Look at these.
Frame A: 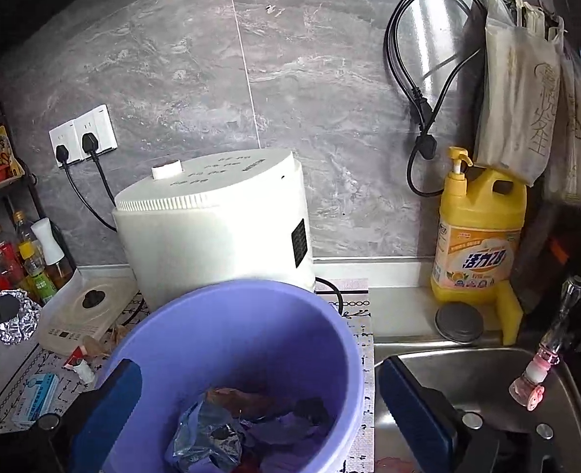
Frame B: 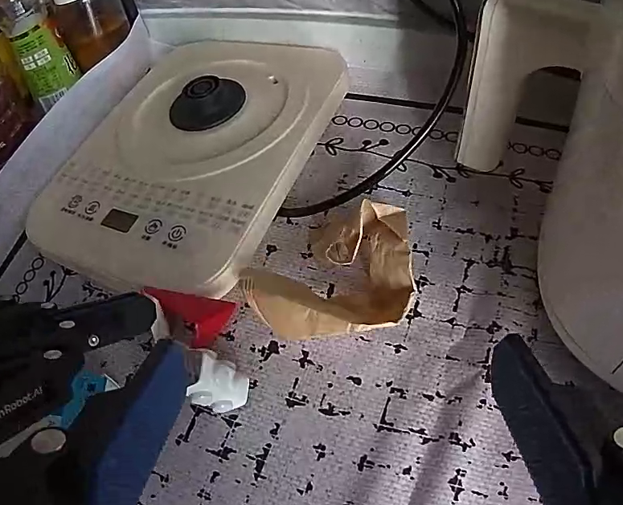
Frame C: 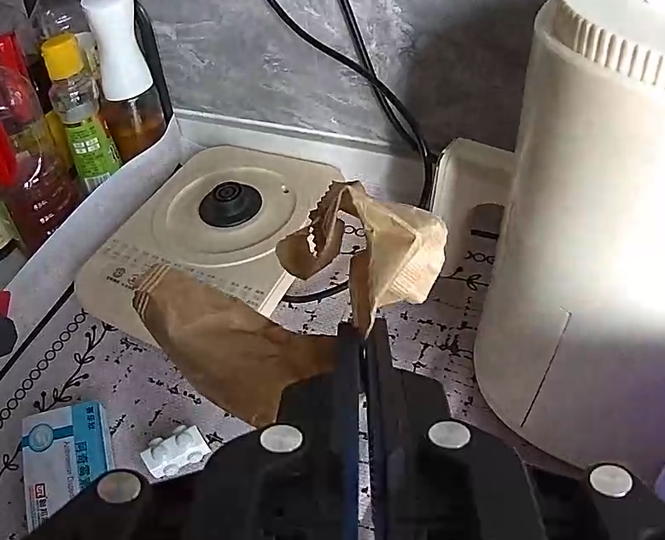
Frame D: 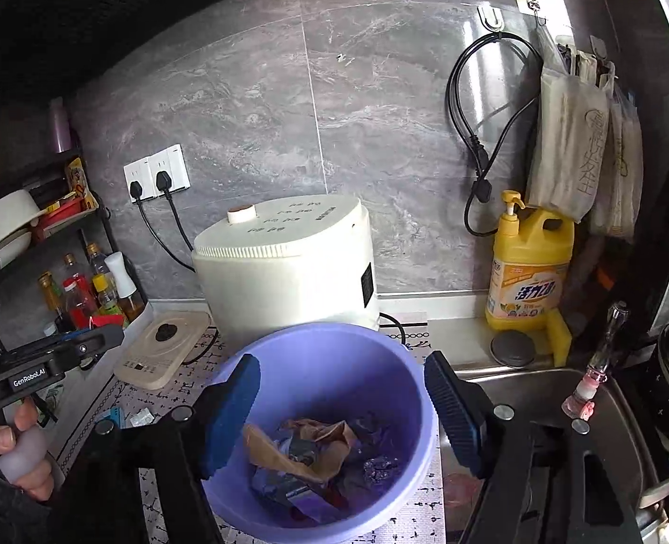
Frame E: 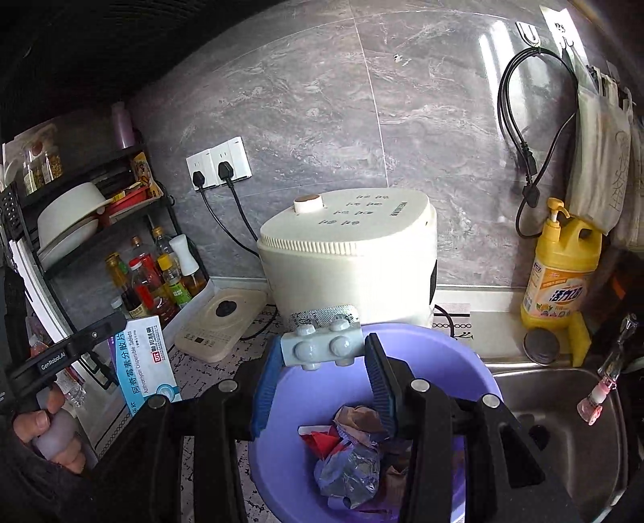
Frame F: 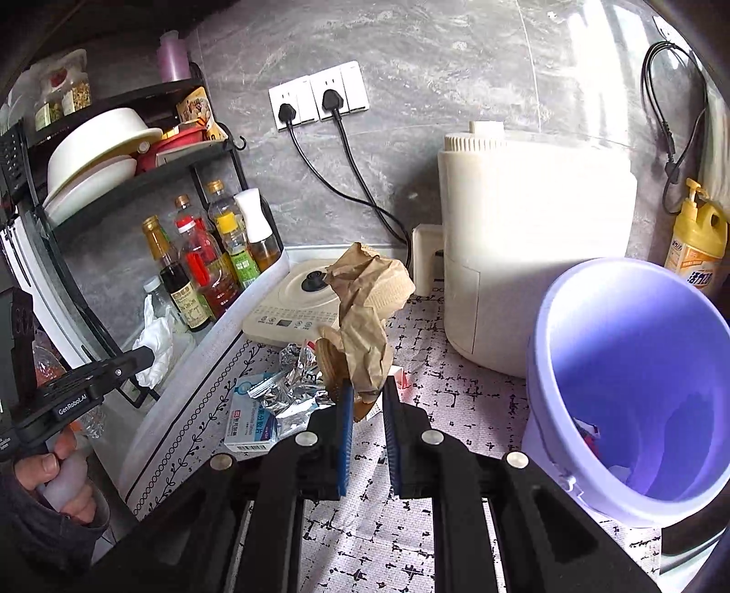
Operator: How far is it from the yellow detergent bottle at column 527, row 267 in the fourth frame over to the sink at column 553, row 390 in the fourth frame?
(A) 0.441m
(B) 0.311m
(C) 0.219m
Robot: (C)
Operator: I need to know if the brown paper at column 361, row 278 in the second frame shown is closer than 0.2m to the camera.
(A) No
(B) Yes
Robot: (A)
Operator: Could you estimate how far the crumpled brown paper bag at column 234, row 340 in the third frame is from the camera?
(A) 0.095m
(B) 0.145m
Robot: (B)
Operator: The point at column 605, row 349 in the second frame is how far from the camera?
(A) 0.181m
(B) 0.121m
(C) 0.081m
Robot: (A)
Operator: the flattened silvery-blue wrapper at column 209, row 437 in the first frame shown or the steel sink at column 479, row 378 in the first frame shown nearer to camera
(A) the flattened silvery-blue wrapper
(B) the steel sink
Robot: (A)
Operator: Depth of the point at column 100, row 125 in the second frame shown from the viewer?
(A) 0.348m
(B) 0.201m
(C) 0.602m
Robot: (A)
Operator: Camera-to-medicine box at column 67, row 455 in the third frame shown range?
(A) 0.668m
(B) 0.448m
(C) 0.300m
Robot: (C)
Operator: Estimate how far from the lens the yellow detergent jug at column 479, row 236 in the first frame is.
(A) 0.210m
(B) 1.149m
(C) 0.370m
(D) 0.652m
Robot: (C)
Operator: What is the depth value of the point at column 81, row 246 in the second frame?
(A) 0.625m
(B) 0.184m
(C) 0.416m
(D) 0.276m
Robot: (D)
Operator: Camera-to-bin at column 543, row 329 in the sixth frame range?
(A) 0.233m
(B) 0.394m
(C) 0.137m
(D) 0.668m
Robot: (C)
